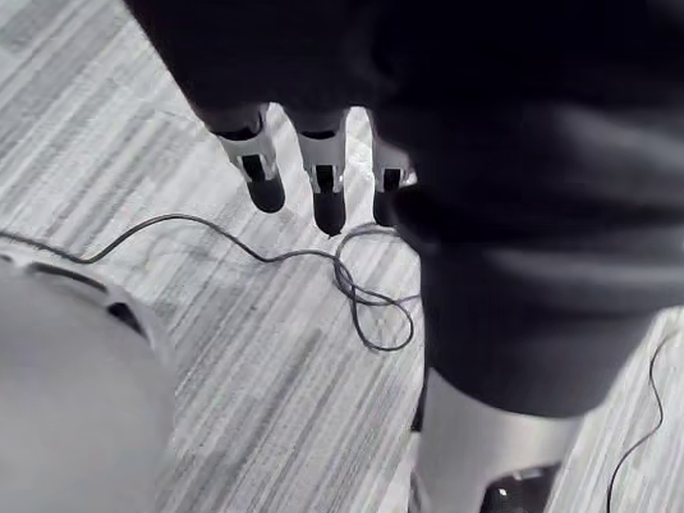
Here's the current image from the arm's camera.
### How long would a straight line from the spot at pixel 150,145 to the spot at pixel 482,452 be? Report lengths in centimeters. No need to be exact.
58 centimeters.

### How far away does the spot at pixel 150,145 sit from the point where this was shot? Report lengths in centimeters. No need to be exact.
55 centimeters.

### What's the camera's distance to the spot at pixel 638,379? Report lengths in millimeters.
965 millimeters.

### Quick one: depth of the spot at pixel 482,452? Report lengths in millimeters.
68 millimeters.

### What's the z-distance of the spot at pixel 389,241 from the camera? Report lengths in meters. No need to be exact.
0.69 meters.

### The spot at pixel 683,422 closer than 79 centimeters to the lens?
No.

